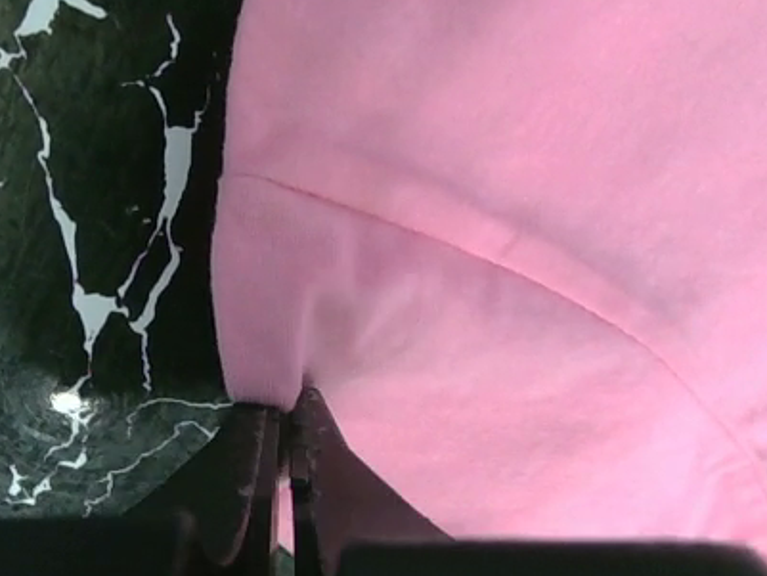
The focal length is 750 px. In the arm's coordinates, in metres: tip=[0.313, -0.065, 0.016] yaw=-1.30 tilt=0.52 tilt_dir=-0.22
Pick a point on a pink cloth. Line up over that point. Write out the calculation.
Pink cloth: at (565, 198)
Where the gripper would land: (279, 391)
Error right in the picture ≈ 0.059 m
Error up in the picture ≈ 0.038 m
Picture right, in the arm's axes = (cos(yaw), sin(yaw)) = (cos(-1.30), sin(-1.30)) = (0.267, -0.964)
Picture up, in the arm's axes = (-sin(yaw), cos(yaw)) = (0.964, 0.267)
Move = error right × picture right + error up × picture up = 0.059 × (0.267, -0.964) + 0.038 × (0.964, 0.267) = (0.052, -0.047) m
Target = tip + move = (0.313, -0.065) + (0.052, -0.047) = (0.365, -0.112) m
Length of the move = √(0.052² + (-0.047)²) = 0.070 m
Lined up before moving (within 0.02 m)? 0.070 ≥ 0.02, so no
